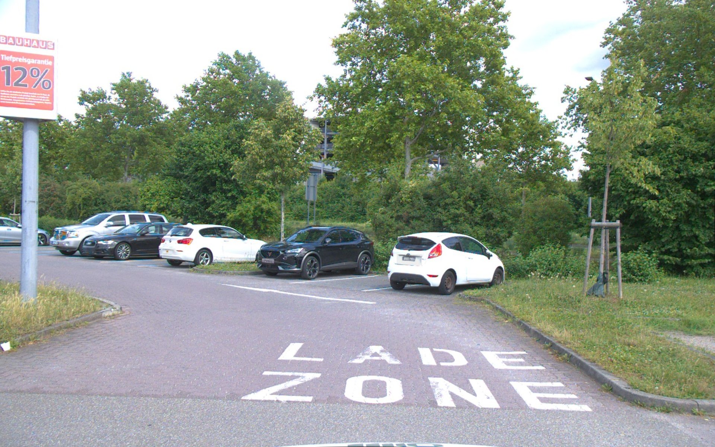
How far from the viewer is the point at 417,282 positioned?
15014mm

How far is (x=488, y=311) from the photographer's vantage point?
11312 millimetres

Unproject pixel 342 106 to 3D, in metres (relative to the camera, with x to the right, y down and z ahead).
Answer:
(-1.29, -6.74, 37.62)

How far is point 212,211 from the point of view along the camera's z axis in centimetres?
3224

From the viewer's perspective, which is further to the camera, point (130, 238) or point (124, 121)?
point (124, 121)

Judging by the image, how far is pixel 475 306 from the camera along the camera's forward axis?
40.0ft

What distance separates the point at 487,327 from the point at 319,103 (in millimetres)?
27122

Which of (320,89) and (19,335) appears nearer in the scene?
(19,335)

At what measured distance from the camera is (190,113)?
41.4 meters

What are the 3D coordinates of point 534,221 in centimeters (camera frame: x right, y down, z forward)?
(655, 4, 2292)

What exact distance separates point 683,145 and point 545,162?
1298 inches

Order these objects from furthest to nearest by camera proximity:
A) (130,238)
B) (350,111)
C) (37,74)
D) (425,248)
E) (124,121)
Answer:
(124,121) → (350,111) → (130,238) → (425,248) → (37,74)

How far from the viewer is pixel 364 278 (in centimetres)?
1831

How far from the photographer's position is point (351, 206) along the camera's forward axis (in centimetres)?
7687

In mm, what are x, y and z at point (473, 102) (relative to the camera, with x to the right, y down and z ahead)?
(5660, -5775, 31044)

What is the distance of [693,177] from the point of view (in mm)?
18628

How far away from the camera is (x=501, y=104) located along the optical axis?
3549 centimetres

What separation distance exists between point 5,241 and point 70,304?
25.5m

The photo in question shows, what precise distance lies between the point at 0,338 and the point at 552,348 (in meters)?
6.67

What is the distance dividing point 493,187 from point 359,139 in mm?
11363

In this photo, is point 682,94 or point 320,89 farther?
point 320,89

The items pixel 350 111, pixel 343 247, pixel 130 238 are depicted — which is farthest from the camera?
pixel 350 111

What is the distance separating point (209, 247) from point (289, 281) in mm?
4946
